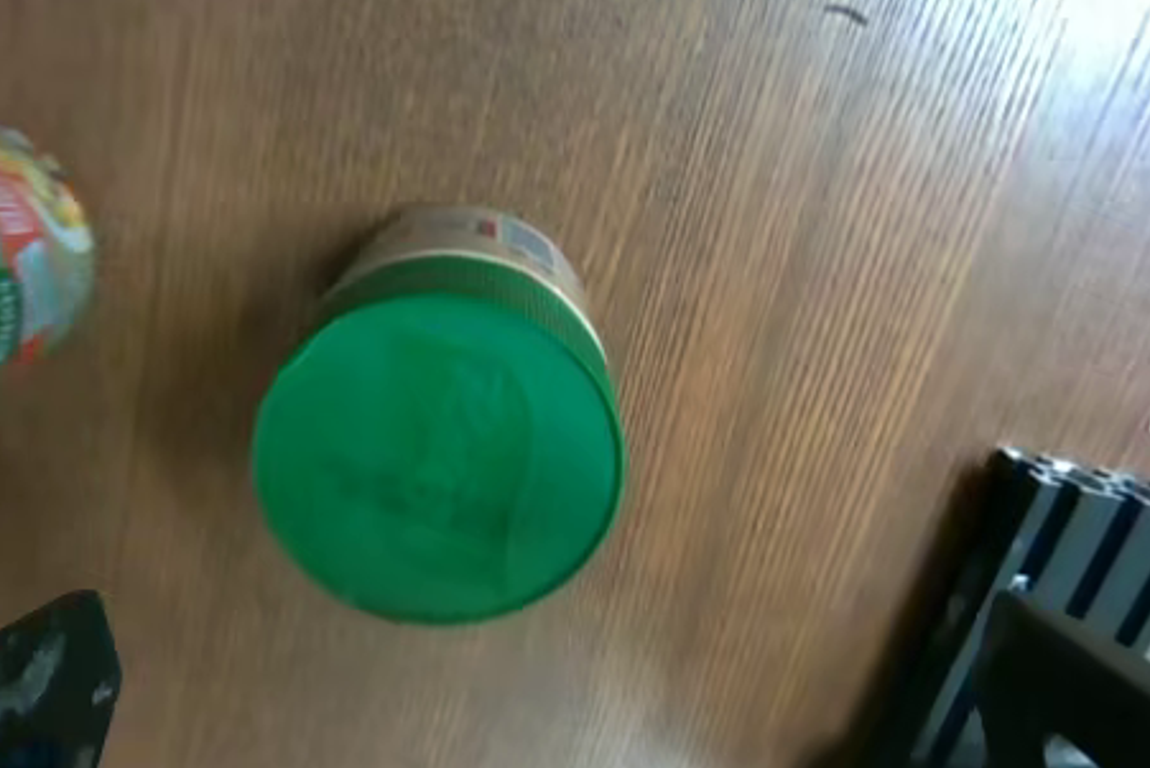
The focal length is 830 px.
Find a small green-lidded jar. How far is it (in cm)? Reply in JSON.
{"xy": [437, 447], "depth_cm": 14.5}
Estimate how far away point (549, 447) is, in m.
0.146
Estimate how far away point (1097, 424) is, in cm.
24.6
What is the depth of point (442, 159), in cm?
21.0
